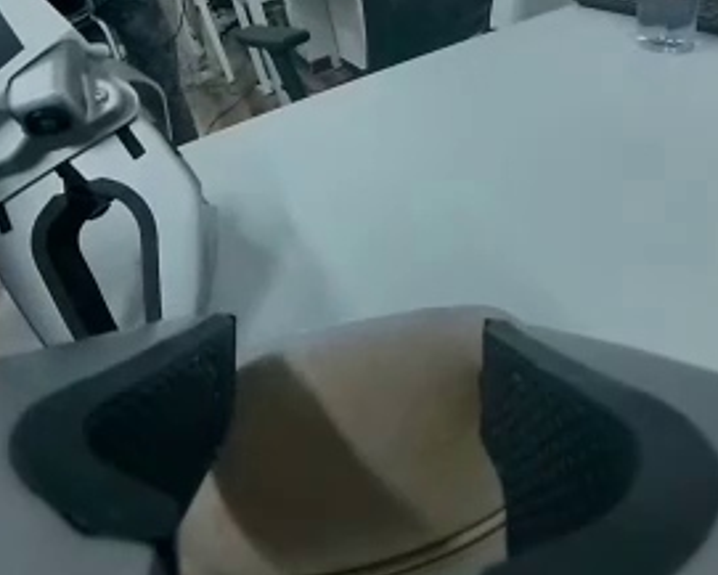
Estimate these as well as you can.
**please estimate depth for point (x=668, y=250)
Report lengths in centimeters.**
17.9 cm.

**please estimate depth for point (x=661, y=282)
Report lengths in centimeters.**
17.1 cm.

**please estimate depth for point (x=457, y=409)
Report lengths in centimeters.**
10.7 cm.

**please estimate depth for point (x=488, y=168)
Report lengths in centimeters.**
25.2 cm.

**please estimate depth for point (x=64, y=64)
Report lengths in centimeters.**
10.7 cm.

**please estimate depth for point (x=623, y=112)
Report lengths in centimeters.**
25.2 cm.

